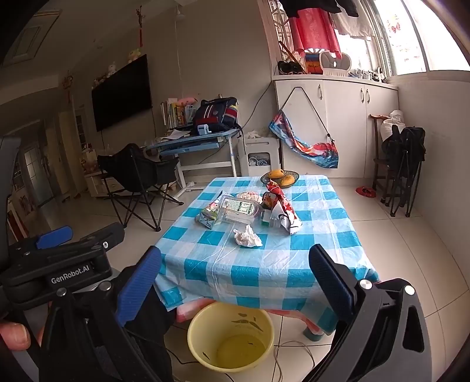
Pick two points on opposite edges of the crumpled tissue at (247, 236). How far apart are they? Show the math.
Actual size ≈ 5.1 cm
Endpoints: (235, 241), (256, 234)
Size in pixels = √((256 - 235)² + (241 - 234)²) = 22 px
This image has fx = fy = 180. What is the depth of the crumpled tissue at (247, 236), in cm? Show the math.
Distance from the camera = focal length × actual size / size in pixels = 180 × 5.1 / 22 = 41.7 cm
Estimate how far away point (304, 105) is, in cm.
124.6
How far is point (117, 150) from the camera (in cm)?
216.1
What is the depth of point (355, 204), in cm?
118.6
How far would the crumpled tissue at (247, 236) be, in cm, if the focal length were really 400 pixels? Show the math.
Distance from the camera = focal length × actual size / size in pixels = 400 × 5.1 / 22 = 92.7 cm
